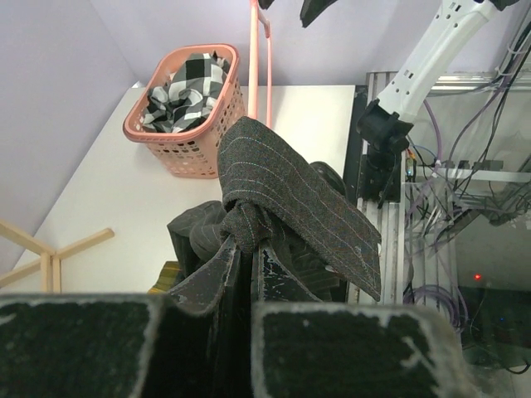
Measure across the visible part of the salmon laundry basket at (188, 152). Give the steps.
True size ≈ 29.7 cm
Opposite edges: (164, 164), (217, 44)
Size in pixels = √((217 − 164)² + (164 − 44)²) = 131 px
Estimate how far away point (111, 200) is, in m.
0.785
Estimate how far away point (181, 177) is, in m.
0.780
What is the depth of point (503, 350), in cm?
85.5
